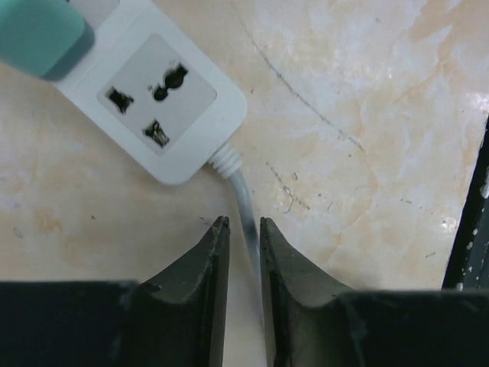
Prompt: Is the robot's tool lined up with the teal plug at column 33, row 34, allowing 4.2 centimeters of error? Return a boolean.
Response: false

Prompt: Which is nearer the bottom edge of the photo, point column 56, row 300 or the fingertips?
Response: point column 56, row 300

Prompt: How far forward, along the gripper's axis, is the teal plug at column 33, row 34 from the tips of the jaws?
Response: 0.009 meters

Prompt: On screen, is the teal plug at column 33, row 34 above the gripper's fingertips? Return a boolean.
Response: true

